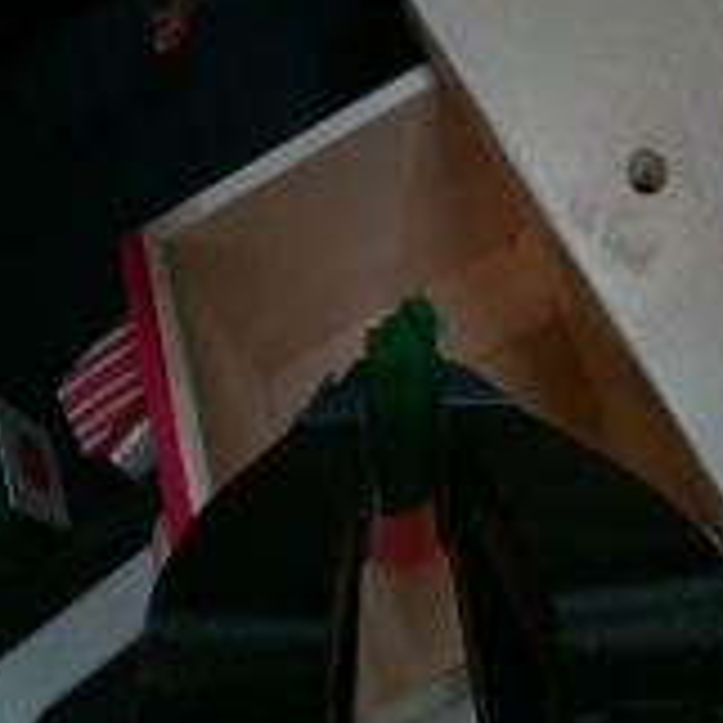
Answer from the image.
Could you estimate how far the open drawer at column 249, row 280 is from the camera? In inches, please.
It's roughly 8in from the lens.
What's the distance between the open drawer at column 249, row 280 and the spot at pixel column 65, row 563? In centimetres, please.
approx 11cm
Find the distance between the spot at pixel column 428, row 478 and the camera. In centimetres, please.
Its depth is about 12cm.
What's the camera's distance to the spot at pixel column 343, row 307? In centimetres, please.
Approximately 24cm.
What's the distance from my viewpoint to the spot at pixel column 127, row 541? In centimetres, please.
Its depth is about 25cm.
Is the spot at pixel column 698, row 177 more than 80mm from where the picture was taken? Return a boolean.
True
